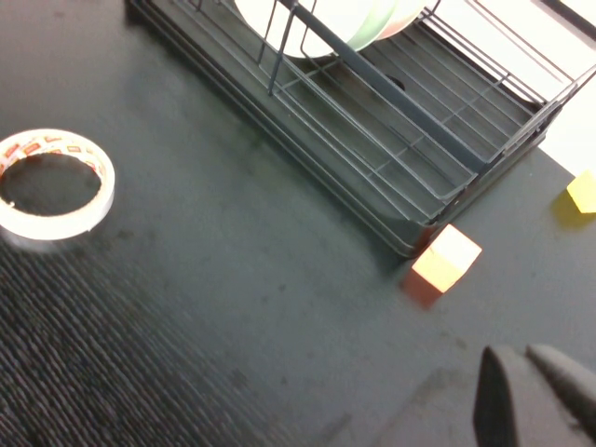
Give the depth of the tape roll at (55, 186) relative to the camera. Use m. No need to be exact.

Around 0.44 metres.

If I drew a straight line from the point at (277, 314) to the tape roll at (55, 186), how long would it be? Use m. No need to be exact.

Around 0.20 metres.

From the point at (115, 291), how far is the point at (491, 243)? Use m. No need to be exact.

Around 0.35 metres.

How far away does the point at (491, 243) sit from the point where this was shot? Use m. No need to be exact.

Around 0.55 metres.

What's the z-distance of the point at (338, 169) from the camera? Use m. No need to be exact.

Around 0.52 metres.

Order the point at (277, 314) and the point at (486, 382) by distance to the camera: which is closest?

The point at (486, 382).

Given the point at (115, 291) and the point at (72, 132), return the one closer to the camera.

The point at (115, 291).

Next, the distance between the point at (419, 408) and the point at (486, 382). Use m. No need to be exact.

Around 0.34 metres.

